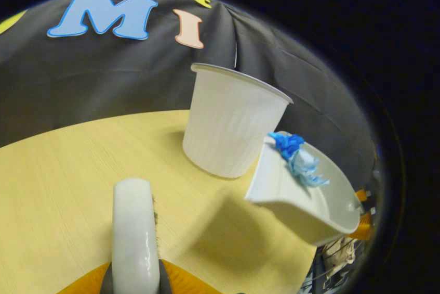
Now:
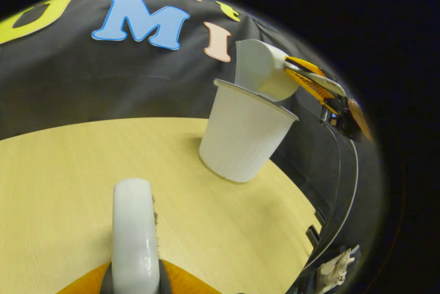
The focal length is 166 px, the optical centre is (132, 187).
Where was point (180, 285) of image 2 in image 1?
on the gripper
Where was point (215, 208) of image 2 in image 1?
[213, 215]
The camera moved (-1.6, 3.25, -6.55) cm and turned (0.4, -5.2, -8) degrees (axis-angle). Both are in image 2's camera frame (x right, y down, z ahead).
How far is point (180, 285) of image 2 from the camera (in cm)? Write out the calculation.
In image 1: it moves with the camera, so can't triangulate
Estimated depth ≈ 9.3 cm
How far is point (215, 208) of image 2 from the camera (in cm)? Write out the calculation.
In image 1: (213, 215)
Lens distortion: too large to triangulate
Estimated depth ≈ 34.1 cm
